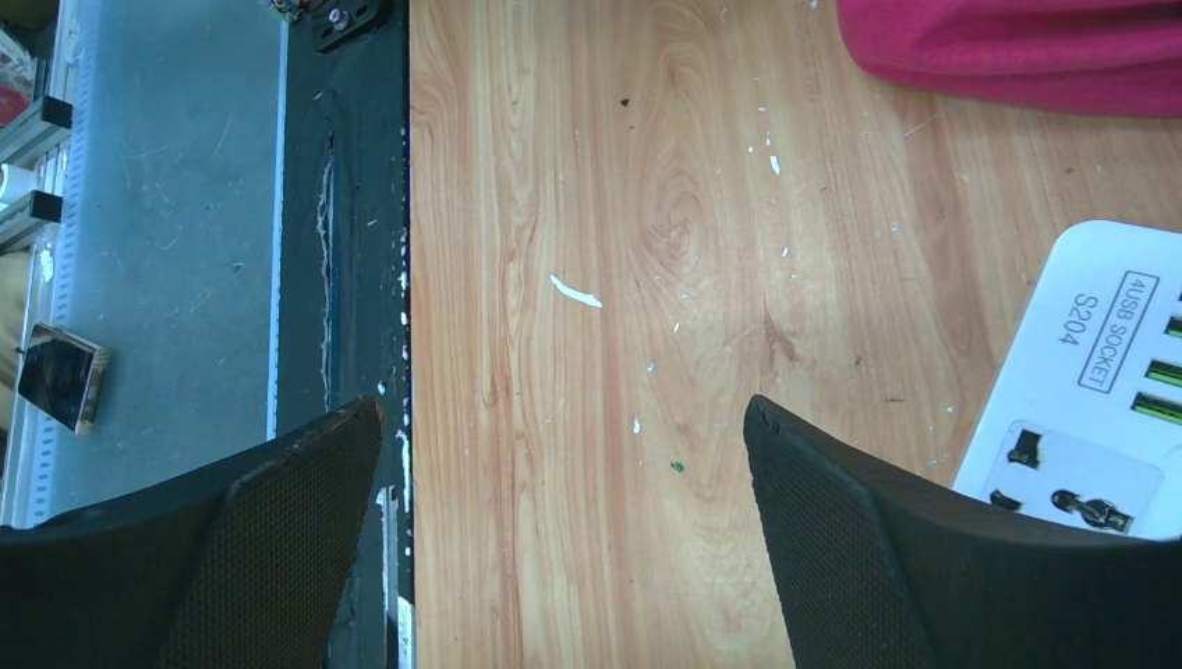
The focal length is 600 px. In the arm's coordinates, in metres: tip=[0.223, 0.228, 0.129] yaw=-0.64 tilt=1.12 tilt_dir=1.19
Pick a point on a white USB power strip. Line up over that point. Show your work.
White USB power strip: at (1072, 459)
Spot straight below the gripper: (702, 425)
Offset right in the image ≈ 0.115 m
Offset up in the image ≈ -0.012 m
Image right, in the arm's axes = (cos(yaw), sin(yaw)) = (cos(-0.64), sin(-0.64)) = (0.802, -0.597)
Image up, in the arm's axes = (-sin(yaw), cos(yaw)) = (0.597, 0.802)
Move = offset right × image right + offset up × image up = 0.115 × (0.802, -0.597) + (-0.012) × (0.597, 0.802) = (0.085, -0.078) m
New position = tip + move = (0.223, 0.228) + (0.085, -0.078) = (0.308, 0.150) m
Distance to move = √(0.085² + (-0.078)²) = 0.115 m
Already lined up (within 0.02 m)? 0.115 ≥ 0.02, so no
